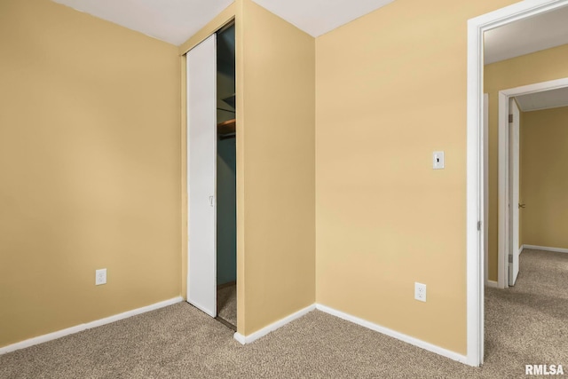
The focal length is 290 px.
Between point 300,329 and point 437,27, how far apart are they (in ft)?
7.52

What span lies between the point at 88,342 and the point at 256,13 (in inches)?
101

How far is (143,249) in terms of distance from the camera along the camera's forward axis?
248 cm

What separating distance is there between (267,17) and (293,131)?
0.86m

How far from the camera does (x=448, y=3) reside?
1812mm

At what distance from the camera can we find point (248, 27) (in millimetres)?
2000

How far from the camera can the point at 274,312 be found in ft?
7.20

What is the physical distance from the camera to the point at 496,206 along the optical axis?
311 cm

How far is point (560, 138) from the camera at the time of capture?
188 inches

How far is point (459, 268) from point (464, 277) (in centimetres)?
6

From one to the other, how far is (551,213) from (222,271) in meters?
5.57

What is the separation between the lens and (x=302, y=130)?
7.93 ft

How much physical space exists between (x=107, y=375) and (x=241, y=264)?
0.96 m

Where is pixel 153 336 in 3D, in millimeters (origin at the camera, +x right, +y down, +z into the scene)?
(-931, 1048, 2043)

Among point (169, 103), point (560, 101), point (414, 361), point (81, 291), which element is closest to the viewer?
point (414, 361)

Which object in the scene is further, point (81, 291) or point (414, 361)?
point (81, 291)

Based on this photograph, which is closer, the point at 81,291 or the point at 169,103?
the point at 81,291

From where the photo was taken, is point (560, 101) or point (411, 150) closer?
point (411, 150)

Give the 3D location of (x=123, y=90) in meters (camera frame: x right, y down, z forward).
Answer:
(-1.31, -0.81, 2.34)

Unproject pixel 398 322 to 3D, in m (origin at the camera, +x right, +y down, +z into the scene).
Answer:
(0.81, 0.95, 2.05)

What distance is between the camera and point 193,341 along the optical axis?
1986 millimetres

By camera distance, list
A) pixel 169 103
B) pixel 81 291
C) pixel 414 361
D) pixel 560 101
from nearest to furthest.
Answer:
pixel 414 361, pixel 81 291, pixel 169 103, pixel 560 101

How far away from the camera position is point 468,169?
5.71ft
